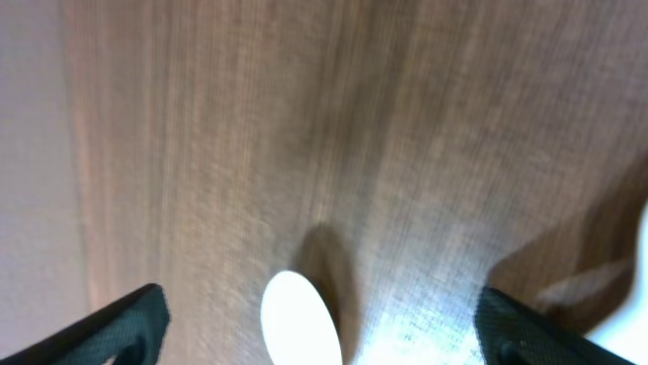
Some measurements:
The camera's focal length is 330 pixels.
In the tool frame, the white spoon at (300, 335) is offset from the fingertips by 0.009 m left, 0.043 m down and 0.025 m forward.
